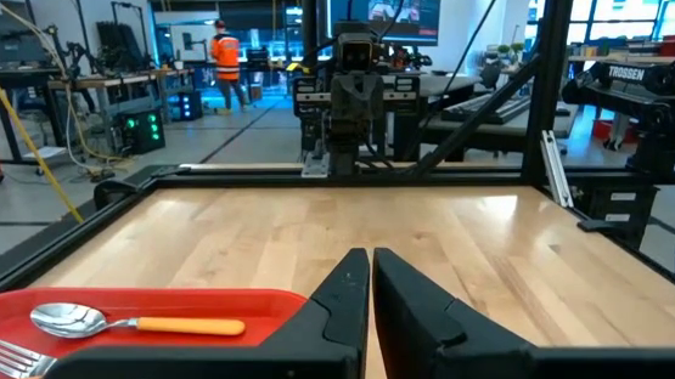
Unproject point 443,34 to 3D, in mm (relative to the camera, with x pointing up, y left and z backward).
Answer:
(631, -431, -1625)

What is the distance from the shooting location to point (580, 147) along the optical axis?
14.559ft

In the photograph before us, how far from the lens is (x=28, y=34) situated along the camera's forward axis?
12.563ft

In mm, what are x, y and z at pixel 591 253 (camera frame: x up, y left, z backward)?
(-81, -322, -495)

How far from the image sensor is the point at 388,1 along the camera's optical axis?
4.167ft

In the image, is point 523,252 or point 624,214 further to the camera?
point 624,214

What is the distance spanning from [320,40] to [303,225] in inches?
26.46

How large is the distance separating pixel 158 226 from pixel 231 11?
18.403 ft

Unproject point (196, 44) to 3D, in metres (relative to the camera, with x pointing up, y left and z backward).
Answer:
(1.993, 1.939, -5.437)

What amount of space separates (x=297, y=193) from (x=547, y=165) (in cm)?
45.5

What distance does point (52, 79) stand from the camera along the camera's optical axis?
3.852 metres

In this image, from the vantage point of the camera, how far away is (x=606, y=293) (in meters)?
0.411

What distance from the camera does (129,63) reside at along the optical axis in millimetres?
4908

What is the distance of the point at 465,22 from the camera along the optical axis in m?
4.683

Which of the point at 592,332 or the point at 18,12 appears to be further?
the point at 18,12

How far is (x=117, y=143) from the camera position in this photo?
4454 mm

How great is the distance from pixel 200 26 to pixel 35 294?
573.1 centimetres

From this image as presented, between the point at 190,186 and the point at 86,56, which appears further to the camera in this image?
the point at 86,56

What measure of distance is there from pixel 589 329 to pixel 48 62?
16.399ft

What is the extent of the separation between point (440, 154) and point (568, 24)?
30.8cm

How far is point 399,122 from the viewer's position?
43.30 inches

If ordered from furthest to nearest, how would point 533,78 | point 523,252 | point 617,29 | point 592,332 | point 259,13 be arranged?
point 259,13 → point 617,29 → point 533,78 → point 523,252 → point 592,332

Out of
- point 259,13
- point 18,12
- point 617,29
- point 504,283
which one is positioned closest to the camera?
point 504,283
